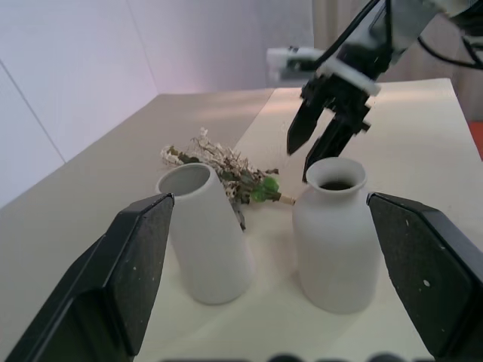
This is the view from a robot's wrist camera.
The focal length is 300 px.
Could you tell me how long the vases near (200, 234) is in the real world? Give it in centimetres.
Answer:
14.4 centimetres.
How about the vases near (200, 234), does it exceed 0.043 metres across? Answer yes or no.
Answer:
Yes.
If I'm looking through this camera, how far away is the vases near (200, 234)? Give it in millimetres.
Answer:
253 millimetres.
